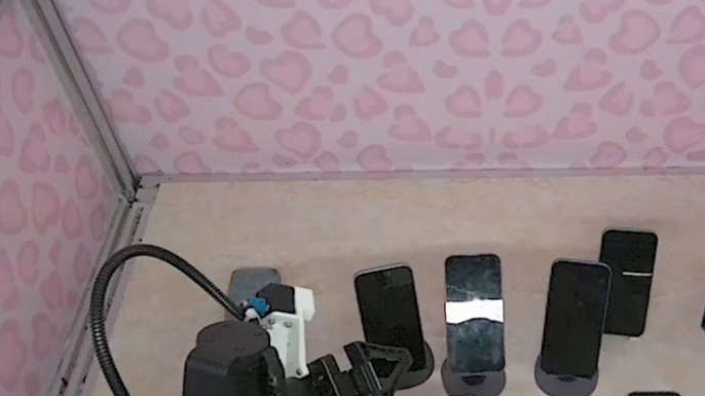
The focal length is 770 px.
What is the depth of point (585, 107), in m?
1.172
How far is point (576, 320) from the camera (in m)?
0.914
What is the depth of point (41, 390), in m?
1.031
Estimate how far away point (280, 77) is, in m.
1.121
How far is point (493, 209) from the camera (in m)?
1.193
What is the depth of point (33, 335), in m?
1.013
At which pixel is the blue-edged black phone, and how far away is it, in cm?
(578, 298), 92.0 cm
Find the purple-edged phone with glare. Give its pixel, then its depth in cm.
(475, 309), 94.1 cm
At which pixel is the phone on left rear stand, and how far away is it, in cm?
(390, 301), 91.3 cm
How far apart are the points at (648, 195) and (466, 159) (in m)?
0.295
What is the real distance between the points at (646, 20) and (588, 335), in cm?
45.5
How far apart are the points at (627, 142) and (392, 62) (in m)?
0.399
